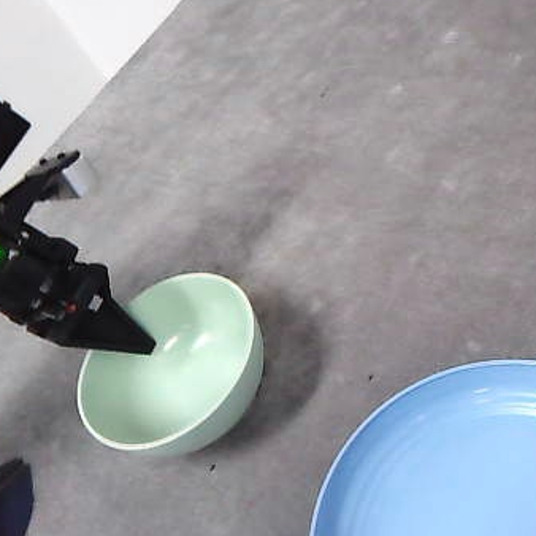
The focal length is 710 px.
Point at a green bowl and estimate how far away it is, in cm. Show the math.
Position in the image: (165, 402)
Opposite edges: (112, 446), (242, 292)
Span in pixels = sqrt((242 - 112)**2 + (446 - 292)**2) = 202 px
Actual span ~ 13.2 cm
Depth = focal length * actual span / span in pixels = 710 * 13.2 / 202 = 46.4 cm
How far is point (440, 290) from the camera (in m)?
0.480
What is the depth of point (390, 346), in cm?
47.1
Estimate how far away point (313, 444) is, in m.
0.453
